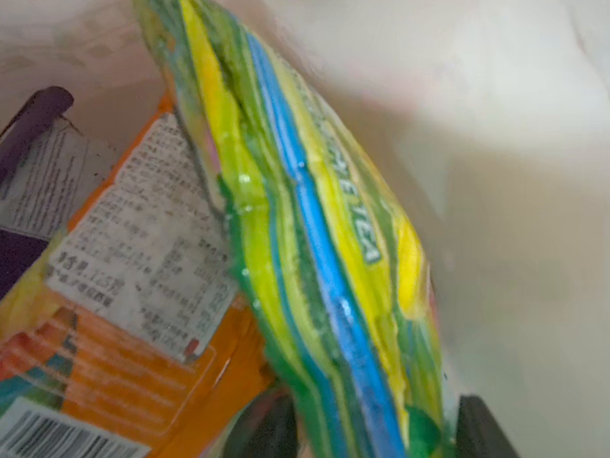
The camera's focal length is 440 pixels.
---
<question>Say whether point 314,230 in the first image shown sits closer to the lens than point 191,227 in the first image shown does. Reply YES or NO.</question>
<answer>YES</answer>
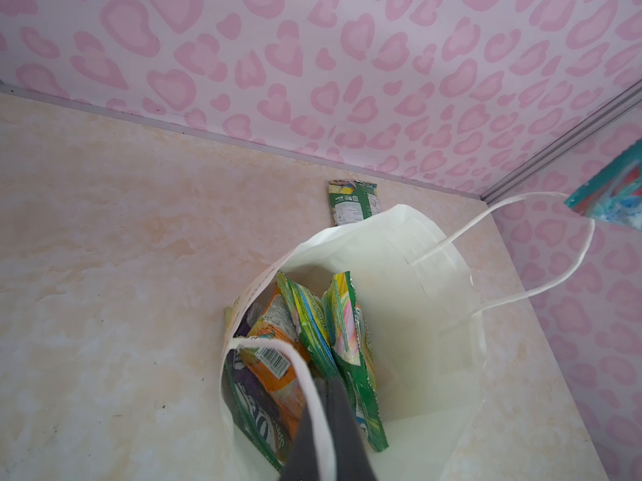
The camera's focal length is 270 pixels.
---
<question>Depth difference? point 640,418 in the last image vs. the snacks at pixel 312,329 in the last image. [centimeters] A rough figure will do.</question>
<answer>28 centimeters</answer>
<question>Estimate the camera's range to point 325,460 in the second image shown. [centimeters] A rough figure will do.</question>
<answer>6 centimeters</answer>
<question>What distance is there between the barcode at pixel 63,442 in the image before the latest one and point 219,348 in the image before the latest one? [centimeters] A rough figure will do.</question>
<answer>4 centimeters</answer>
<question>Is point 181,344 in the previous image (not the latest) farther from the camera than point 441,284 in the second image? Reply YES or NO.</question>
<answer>NO</answer>
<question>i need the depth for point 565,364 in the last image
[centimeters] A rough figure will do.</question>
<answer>68 centimeters</answer>
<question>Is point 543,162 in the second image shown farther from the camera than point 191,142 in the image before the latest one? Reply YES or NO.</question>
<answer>YES</answer>
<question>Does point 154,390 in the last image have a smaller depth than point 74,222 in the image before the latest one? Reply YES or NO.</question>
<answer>NO</answer>
